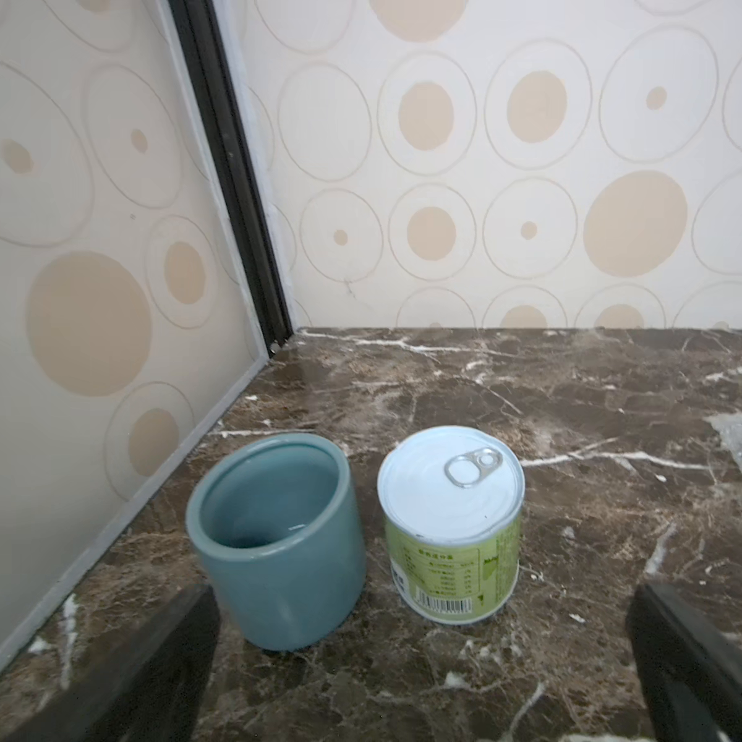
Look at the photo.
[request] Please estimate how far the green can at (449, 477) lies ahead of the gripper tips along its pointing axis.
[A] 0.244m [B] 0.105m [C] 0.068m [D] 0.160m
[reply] [B] 0.105m
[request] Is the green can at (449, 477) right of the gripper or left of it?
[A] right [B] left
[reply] [A] right
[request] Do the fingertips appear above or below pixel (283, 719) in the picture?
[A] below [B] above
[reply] [B] above
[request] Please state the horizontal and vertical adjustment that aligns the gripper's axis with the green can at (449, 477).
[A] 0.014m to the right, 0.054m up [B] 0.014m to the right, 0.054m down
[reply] [B] 0.014m to the right, 0.054m down
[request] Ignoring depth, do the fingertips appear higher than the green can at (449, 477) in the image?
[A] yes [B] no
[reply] [B] no
